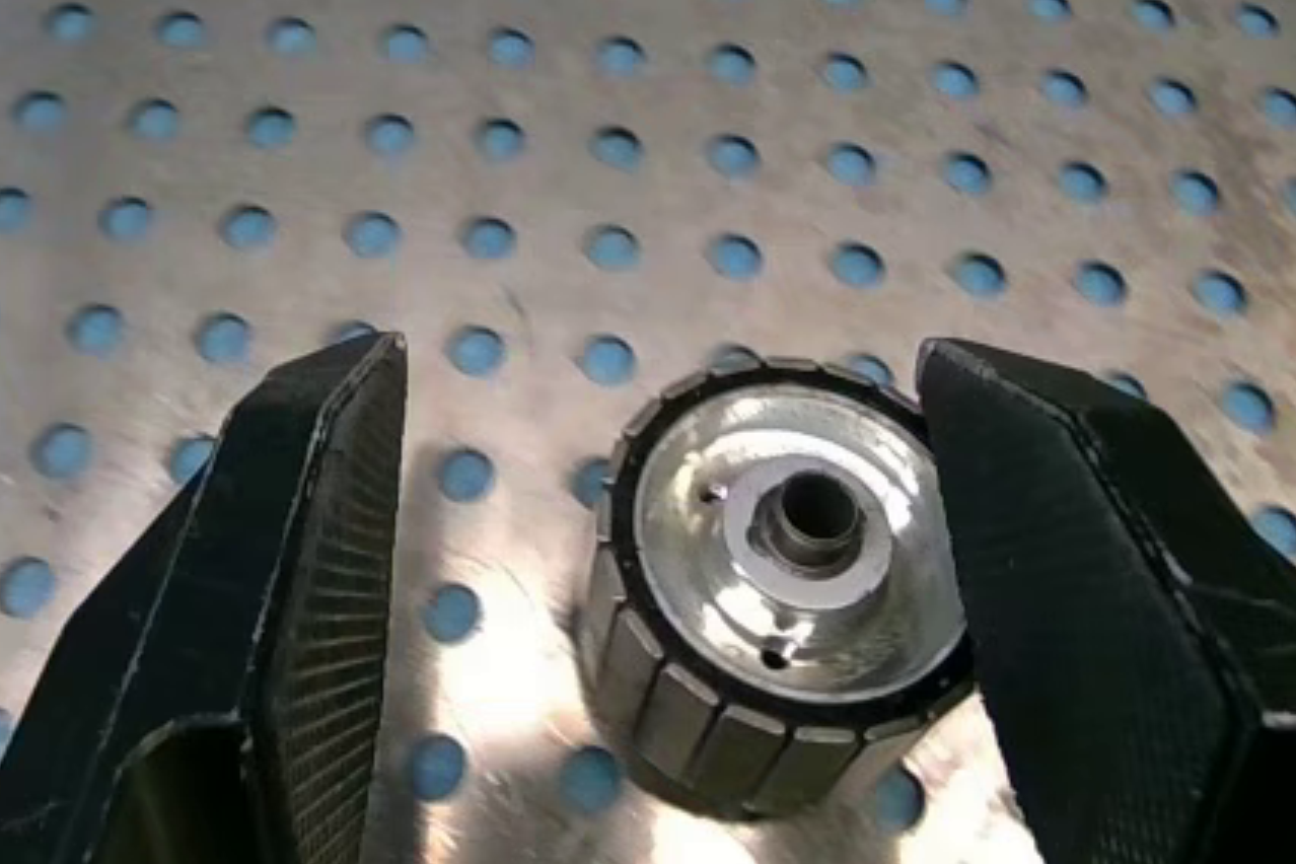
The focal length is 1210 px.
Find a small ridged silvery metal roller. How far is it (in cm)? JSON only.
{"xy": [768, 622], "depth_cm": 10.6}
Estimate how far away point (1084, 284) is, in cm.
15.8
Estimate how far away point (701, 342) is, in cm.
15.1
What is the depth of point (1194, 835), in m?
0.063
